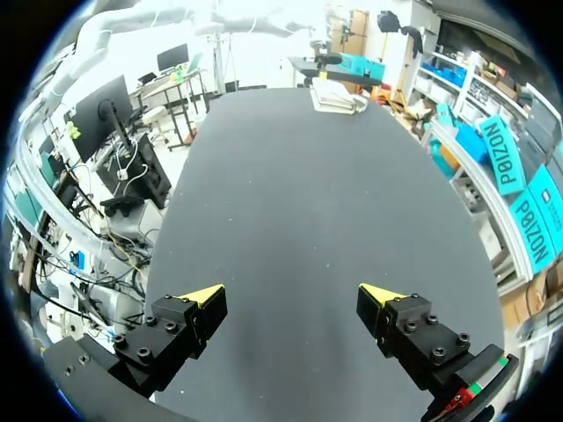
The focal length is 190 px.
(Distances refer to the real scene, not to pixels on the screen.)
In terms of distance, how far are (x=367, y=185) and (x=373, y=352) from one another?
295mm

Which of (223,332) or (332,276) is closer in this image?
(223,332)

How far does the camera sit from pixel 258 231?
0.903 ft

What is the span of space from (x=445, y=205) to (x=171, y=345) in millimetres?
507

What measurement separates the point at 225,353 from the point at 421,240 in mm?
355

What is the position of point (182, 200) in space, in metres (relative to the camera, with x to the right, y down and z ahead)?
(-0.204, -0.034, 0.306)

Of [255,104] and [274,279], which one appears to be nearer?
[274,279]

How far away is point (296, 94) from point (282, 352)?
0.802 meters

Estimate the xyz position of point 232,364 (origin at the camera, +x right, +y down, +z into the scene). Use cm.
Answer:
(-7.2, 17.8, 16.7)

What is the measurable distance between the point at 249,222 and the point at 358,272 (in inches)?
7.05

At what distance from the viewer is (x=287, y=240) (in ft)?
0.882

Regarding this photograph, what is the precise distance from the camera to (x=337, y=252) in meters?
0.261

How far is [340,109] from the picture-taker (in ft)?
1.829

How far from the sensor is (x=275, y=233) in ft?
0.902

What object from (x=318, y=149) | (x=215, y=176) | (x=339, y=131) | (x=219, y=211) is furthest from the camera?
(x=339, y=131)

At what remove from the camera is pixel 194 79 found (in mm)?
2106

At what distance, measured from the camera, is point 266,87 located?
8.423 ft

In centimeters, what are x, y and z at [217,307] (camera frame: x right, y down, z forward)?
(-4.4, 5.3, 9.6)

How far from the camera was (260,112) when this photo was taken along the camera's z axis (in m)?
0.519

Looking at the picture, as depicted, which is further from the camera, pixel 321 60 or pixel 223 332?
pixel 321 60

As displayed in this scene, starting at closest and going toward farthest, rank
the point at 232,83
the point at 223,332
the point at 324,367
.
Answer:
the point at 324,367 → the point at 223,332 → the point at 232,83

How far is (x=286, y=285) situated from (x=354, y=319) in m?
0.103

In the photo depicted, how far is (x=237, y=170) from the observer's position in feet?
1.158
